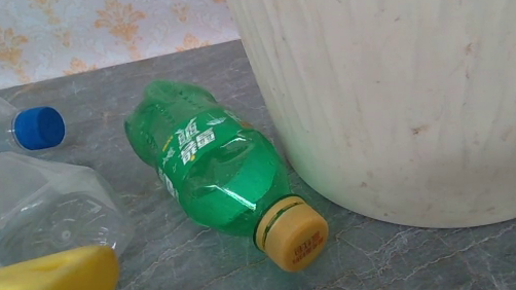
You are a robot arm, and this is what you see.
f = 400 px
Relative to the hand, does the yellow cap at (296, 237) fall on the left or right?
Left, judging by the image.
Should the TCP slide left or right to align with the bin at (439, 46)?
Right, I think.
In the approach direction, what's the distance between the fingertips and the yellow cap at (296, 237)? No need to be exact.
7 cm from the fingertips.
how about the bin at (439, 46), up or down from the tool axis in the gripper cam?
The gripper should go up.
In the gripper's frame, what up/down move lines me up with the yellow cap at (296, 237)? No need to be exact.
Move the gripper 5 cm down.
